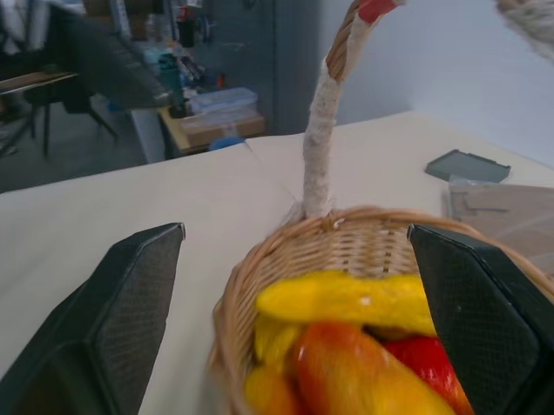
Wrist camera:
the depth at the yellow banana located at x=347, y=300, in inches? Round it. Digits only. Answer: 9
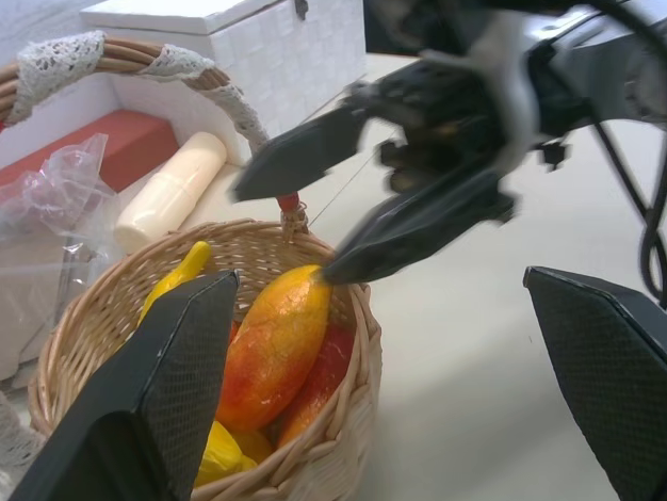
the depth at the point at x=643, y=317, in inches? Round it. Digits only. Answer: 3
